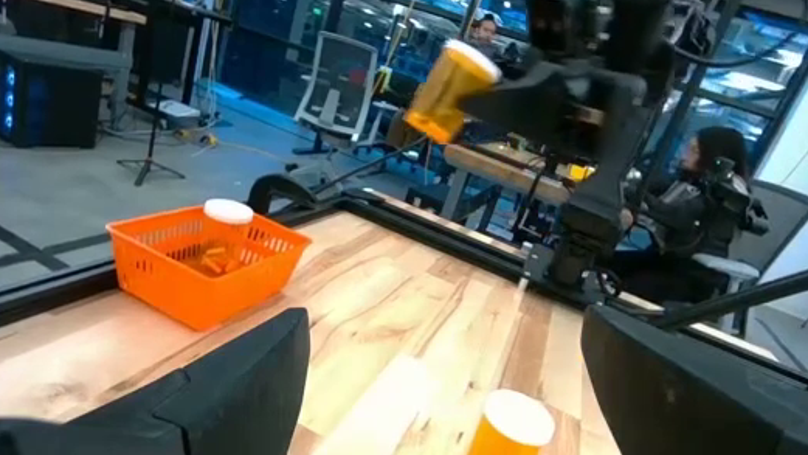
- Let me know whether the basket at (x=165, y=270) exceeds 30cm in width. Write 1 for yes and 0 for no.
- 0
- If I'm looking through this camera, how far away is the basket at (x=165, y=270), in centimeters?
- 38.0cm
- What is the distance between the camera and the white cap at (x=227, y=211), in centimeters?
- 47.2cm
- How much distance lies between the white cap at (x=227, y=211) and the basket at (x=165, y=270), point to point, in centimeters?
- 10.6cm
